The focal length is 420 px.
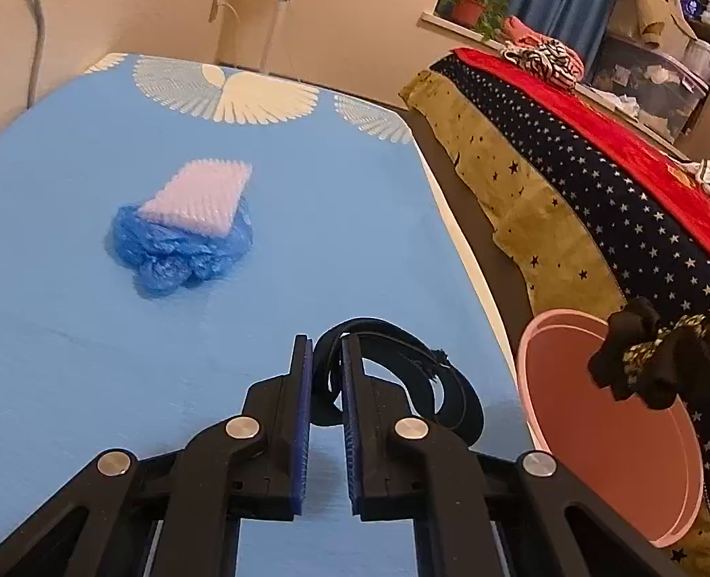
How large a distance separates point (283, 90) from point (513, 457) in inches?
20.61

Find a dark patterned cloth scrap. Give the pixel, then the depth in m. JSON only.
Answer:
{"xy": [659, 356], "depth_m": 0.147}

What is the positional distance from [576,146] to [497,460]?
612 millimetres

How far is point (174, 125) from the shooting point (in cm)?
38.4

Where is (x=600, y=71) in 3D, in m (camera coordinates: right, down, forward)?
(1.589, -1.312, 2.031)

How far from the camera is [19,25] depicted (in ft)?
0.780

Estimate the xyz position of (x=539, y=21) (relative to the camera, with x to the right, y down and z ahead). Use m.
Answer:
(1.106, -1.495, 1.869)

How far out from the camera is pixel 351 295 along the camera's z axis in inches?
11.11

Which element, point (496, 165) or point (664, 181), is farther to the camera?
point (496, 165)

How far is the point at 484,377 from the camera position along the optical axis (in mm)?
248

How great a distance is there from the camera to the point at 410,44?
1.445 meters

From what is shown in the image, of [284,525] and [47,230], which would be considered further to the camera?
[47,230]

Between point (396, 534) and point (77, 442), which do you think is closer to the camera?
point (77, 442)

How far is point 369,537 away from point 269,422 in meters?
0.117

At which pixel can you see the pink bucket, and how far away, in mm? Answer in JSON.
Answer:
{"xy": [618, 431], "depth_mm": 381}

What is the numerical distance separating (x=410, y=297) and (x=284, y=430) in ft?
0.721

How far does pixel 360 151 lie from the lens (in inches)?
18.03

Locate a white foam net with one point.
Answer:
(200, 199)

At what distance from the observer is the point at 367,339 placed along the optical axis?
129mm

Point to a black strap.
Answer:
(395,378)

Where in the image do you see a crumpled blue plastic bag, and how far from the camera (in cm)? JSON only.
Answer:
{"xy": [179, 248], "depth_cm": 23.5}

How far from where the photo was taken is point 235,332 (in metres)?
0.229
